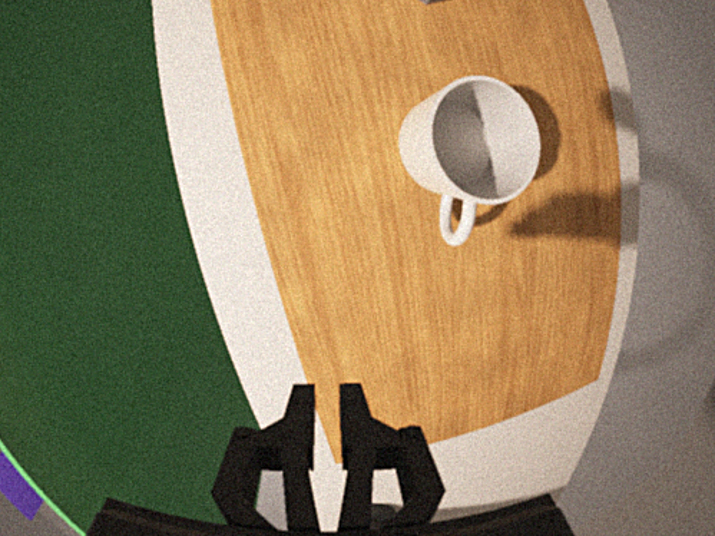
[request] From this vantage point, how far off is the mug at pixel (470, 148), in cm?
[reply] 26.2 cm from the camera.
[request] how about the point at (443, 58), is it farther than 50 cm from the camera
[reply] no
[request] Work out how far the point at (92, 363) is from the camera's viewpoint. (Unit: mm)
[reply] Somewhere near 357 mm.
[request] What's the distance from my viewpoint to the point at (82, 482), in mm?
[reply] 250 mm.
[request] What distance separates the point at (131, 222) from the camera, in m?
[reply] 0.536 m or so.
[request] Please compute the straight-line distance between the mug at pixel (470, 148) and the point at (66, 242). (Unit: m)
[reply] Approximately 0.549 m.
